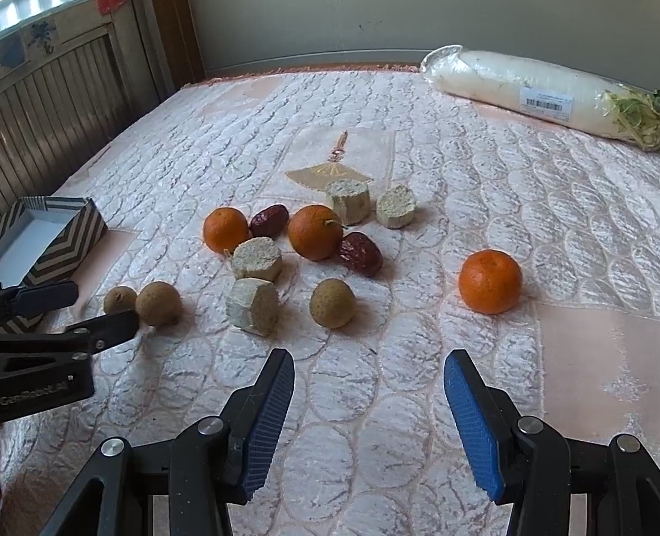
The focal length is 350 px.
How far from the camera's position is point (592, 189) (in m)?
0.22

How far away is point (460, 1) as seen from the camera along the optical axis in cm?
50.8

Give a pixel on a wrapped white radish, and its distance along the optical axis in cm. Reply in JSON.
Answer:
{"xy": [541, 92], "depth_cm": 28.6}

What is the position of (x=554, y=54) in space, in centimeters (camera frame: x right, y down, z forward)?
(45.9, -45.5, 51.3)

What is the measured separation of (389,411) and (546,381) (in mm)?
77

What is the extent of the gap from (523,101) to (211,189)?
33.6 cm

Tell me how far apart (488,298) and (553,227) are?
102mm

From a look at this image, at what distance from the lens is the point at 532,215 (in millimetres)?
214

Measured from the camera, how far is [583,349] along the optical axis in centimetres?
14.1

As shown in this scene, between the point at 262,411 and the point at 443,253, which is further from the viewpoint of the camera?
the point at 443,253

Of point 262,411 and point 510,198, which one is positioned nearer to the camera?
point 262,411

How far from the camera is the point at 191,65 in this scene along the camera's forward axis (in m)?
0.72

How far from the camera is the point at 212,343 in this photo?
18.2 centimetres

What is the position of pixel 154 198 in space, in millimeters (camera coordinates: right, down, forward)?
(-170, -67, 301)

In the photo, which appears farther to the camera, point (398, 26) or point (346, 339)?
point (398, 26)

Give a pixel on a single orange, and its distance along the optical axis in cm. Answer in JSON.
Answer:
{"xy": [491, 281], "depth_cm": 15.4}

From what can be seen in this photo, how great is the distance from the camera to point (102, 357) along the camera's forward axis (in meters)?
0.18

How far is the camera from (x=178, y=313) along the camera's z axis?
194 mm

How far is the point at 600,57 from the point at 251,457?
86.5 centimetres
